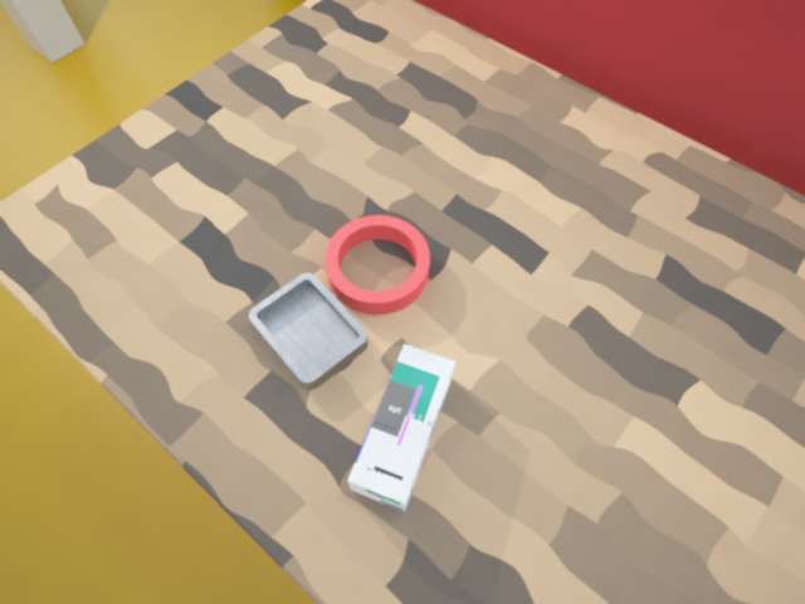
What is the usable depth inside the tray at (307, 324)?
roughly 0.012 m
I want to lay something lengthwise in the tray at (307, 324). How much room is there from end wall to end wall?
roughly 0.080 m
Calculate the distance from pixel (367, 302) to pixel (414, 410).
roughly 0.115 m
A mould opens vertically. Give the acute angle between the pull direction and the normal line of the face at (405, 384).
roughly 0°
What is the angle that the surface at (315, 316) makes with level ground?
roughly 0°
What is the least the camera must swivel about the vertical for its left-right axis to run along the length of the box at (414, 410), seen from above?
roughly 69°
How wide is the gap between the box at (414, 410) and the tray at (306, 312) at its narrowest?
roughly 0.037 m
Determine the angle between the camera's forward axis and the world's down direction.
roughly 29°
